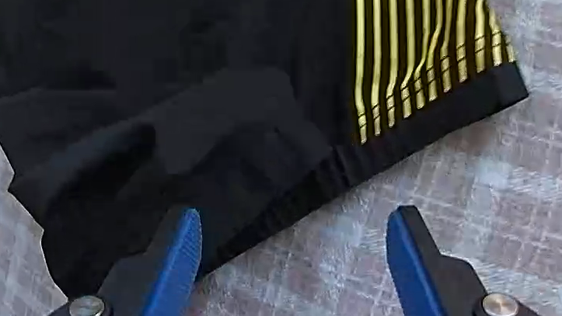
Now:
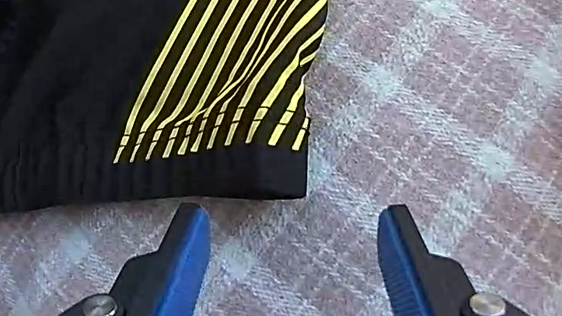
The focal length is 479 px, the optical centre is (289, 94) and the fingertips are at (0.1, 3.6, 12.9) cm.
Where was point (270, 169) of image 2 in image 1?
[504, 84]
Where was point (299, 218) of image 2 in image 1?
[524, 117]
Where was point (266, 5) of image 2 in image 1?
out of view
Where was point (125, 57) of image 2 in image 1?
[320, 54]
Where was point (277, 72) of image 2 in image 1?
[473, 6]
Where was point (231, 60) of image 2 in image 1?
[418, 17]
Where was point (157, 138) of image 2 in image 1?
[392, 104]
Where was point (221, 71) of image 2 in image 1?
[414, 29]
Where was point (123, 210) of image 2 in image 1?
[380, 180]
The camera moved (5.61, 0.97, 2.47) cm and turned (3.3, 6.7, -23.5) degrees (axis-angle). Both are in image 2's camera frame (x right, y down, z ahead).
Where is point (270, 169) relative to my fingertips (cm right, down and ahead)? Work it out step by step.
Same point in image 1: (504, 84)
Lens distortion: too large to triangulate
Depth by eye ~ 14.8 cm
Right of the camera = (x - centre x) * depth / focal length = (270 - 289) * 14.8 / 479 = -0.6 cm
Down from the camera = (y - centre y) * depth / focal length = (169 - 94) * 14.8 / 479 = 2.3 cm
From the fingertips = (right, down, depth) - fingertips = (-0.6, 2.3, 14.8) - (0.1, 3.6, 12.9) = (-0.7, -1.3, 1.9) cm
Between the fingers? no
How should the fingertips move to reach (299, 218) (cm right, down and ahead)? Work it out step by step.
Same point in image 1: (524, 117)
Lens distortion: too large to triangulate
Depth by eye ~ 15.4 cm
Right of the camera = (x - centre x) * depth / focal length = (299 - 289) * 15.4 / 479 = 0.3 cm
Down from the camera = (y - centre y) * depth / focal length = (218 - 94) * 15.4 / 479 = 4.0 cm
From the fingertips = (right, down, depth) - fingertips = (0.3, 4.0, 15.4) - (0.1, 3.6, 12.9) = (0.2, 0.4, 2.5) cm
Between the fingers? no
